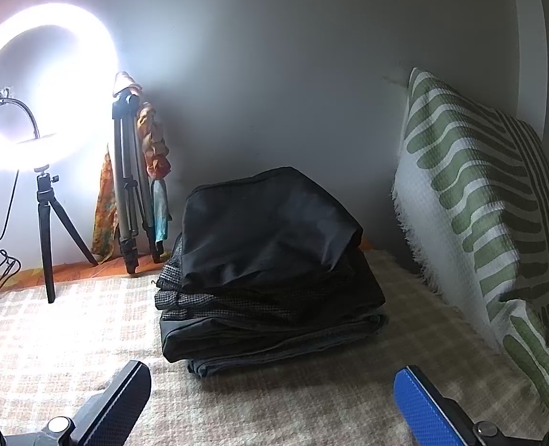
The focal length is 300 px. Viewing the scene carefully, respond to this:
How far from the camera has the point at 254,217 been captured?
13.83 inches

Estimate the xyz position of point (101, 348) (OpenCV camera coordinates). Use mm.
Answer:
(-210, 142, 289)

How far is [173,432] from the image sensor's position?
203mm

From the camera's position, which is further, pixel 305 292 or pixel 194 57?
pixel 194 57

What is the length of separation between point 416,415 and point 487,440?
3.1 centimetres

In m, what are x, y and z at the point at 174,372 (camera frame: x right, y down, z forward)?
(-0.107, 0.155, 0.271)

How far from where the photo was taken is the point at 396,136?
0.597 meters

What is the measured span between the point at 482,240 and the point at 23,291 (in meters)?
0.790

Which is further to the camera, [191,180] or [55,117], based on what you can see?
[191,180]

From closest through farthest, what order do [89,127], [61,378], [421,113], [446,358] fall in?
1. [61,378]
2. [446,358]
3. [89,127]
4. [421,113]

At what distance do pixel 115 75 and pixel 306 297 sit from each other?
0.403 m

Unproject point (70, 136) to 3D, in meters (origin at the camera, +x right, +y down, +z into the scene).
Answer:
(-0.310, -0.151, 0.366)

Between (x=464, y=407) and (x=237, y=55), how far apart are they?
602mm

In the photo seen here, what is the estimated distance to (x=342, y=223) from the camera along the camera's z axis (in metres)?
0.274

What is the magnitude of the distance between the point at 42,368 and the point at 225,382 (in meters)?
0.230

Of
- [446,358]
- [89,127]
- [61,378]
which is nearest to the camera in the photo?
[61,378]

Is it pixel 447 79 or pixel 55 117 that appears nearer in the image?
pixel 55 117

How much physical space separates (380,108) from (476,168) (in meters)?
0.236

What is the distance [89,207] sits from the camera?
45.5cm

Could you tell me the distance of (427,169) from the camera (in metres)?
0.497

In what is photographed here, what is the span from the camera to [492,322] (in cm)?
36.5

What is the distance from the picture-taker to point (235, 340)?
0.871 ft

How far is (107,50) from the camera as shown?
0.326m
